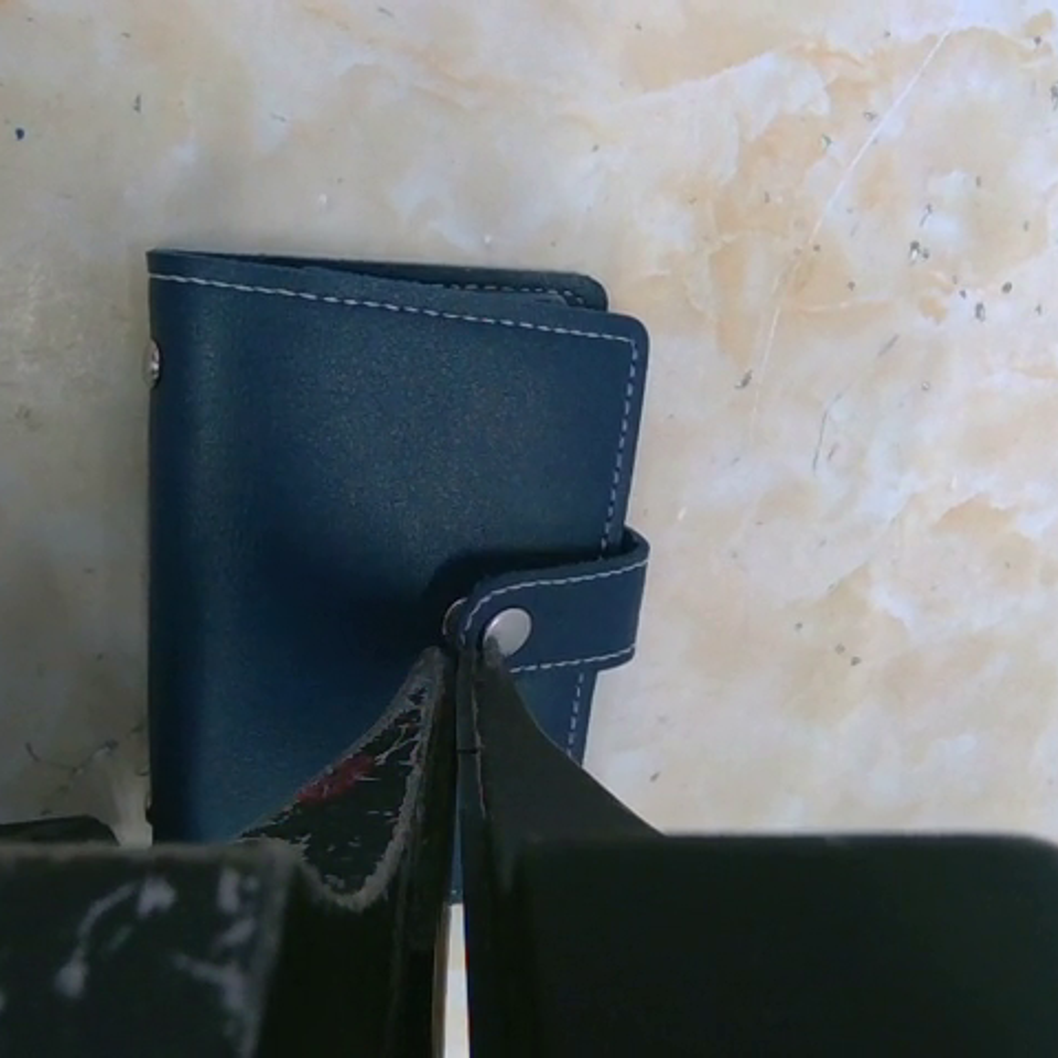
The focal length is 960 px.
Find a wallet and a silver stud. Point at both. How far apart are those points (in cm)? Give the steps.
Wallet: at (400, 402), depth ≈ 14.8 cm
Silver stud: at (510, 629), depth ≈ 15.6 cm
Gap in the image plane ≈ 4.0 cm
Depth gap = 15.6 − 14.8 = 0.8 cm
Total distance = √(gap in the image plane² + depth gap²) = √(4.0² + 0.8²) = 4.1 cm
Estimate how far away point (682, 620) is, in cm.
18.8
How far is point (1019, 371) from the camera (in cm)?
19.8
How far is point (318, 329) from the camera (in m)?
0.140
